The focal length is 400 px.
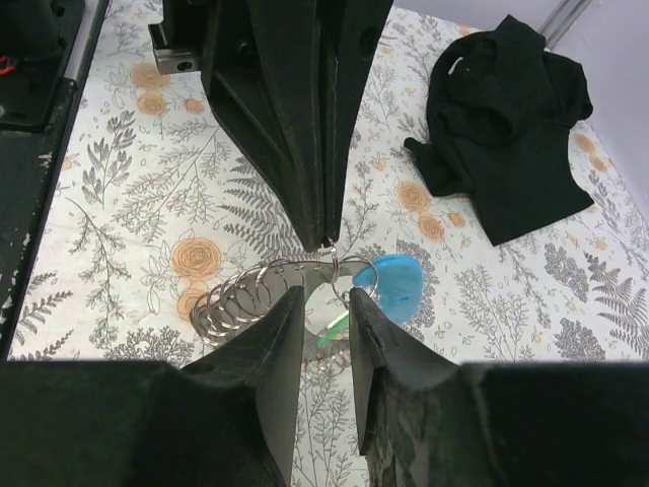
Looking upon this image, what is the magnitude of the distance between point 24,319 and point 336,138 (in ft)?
0.85

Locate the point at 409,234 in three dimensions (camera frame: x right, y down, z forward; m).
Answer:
(0.082, -0.013, 0.404)

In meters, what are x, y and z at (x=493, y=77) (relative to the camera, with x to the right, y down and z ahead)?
(0.216, -0.223, 0.516)

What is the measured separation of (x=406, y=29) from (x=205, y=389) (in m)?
0.66

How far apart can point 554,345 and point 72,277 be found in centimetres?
43.2

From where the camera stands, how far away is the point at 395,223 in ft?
1.33

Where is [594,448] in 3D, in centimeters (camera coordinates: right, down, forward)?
(2.0, 1.5, 3.0)

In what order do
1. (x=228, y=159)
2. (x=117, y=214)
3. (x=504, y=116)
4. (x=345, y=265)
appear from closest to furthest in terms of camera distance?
1. (x=345, y=265)
2. (x=117, y=214)
3. (x=228, y=159)
4. (x=504, y=116)

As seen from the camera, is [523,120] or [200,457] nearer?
[200,457]

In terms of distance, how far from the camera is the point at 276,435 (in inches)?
3.00

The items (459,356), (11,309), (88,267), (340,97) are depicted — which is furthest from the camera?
(459,356)

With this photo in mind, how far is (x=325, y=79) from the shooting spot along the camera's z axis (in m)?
0.13

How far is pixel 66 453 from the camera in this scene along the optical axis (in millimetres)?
30

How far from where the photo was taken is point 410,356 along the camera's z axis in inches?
3.29

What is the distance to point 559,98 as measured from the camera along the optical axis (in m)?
0.56

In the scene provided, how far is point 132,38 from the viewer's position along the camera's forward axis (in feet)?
1.37

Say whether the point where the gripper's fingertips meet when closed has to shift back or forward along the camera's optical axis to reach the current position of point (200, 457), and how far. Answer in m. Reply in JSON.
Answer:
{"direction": "back", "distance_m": 0.106}

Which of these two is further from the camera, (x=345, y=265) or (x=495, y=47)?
(x=495, y=47)

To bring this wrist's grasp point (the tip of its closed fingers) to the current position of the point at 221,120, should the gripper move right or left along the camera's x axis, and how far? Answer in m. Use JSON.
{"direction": "left", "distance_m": 0.044}

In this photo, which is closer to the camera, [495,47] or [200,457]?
[200,457]

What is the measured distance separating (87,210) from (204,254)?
0.10 meters

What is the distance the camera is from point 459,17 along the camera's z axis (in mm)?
691

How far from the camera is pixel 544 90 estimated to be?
1.776ft

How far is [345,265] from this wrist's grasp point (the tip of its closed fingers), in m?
0.05

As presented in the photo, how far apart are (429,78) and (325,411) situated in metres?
0.46

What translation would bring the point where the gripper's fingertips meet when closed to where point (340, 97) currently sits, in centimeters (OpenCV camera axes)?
(0.5, -6.9, -1.5)

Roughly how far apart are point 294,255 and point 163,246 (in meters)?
0.11
